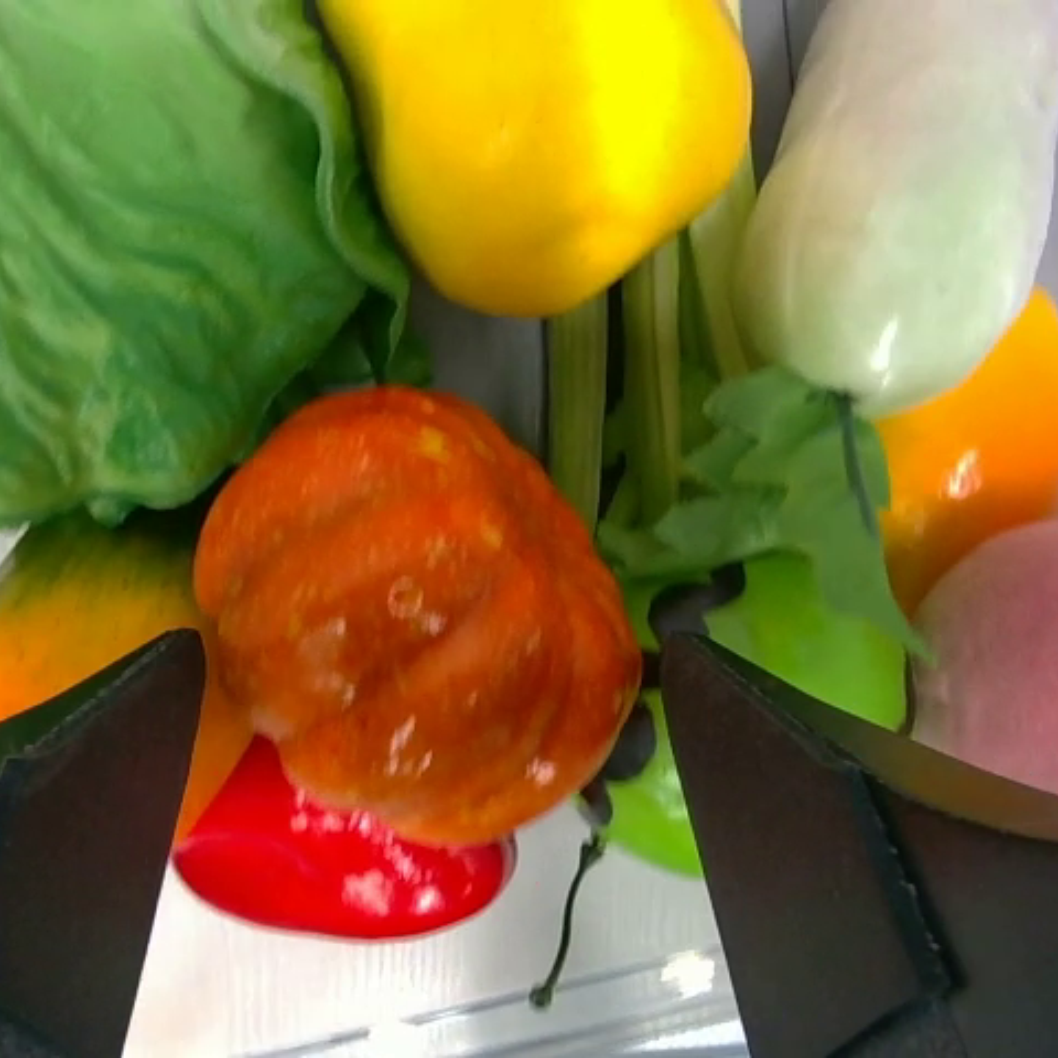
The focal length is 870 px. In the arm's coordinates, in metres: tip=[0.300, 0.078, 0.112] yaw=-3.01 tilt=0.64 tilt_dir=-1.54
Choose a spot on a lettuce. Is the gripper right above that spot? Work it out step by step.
Lettuce: at (49, 243)
Where the gripper would land: (428, 650)
Error right in the picture ≈ -0.057 m
Error up in the picture ≈ 0.067 m
Picture right, in the arm's axes = (cos(yaw), sin(yaw)) = (cos(-3.01), sin(-3.01)) = (-0.991, -0.131)
Picture up, in the arm's axes = (-sin(yaw), cos(yaw)) = (0.131, -0.991)
Move = error right × picture right + error up × picture up = -0.057 × (-0.991, -0.131) + 0.067 × (0.131, -0.991) = (0.065, -0.059) m
New position = tip + move = (0.300, 0.078) + (0.065, -0.059) = (0.365, 0.019) m
Length of the move = √(0.065² + (-0.059)²) = 0.088 m
Lined up (within 0.02 m)? 0.088 ≥ 0.02, so no
